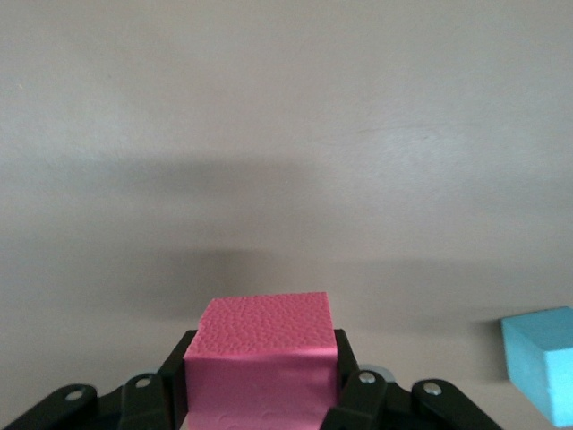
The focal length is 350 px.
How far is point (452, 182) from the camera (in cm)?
28.9
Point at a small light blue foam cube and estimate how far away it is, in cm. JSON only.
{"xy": [543, 357], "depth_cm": 25.5}
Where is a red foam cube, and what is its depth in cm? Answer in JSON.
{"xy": [259, 363], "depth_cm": 13.2}
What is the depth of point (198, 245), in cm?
30.6
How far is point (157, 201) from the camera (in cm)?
30.2
